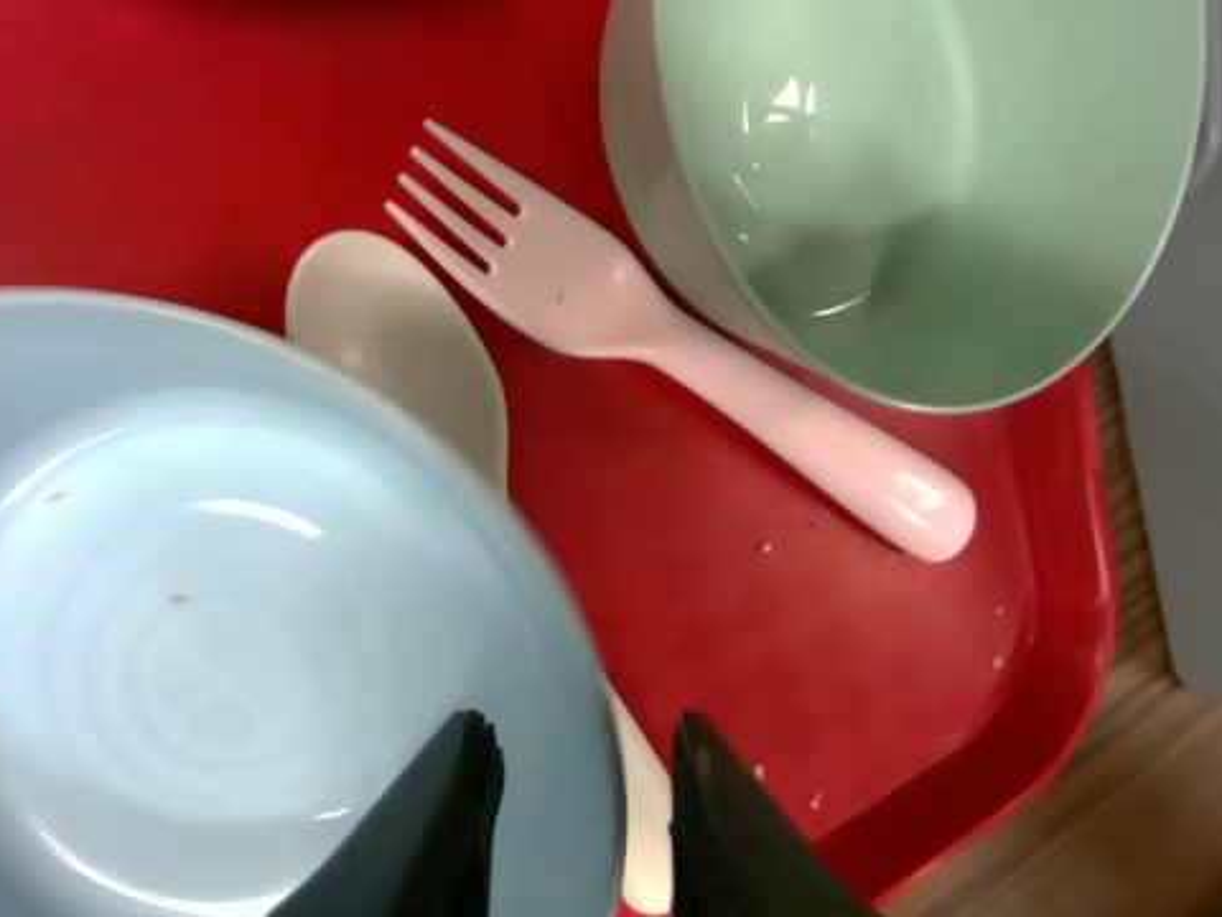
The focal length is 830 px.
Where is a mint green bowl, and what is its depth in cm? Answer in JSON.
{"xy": [899, 164], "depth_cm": 18.4}
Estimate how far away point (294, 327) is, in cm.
14.2
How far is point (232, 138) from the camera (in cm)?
13.6
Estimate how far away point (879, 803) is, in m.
0.211
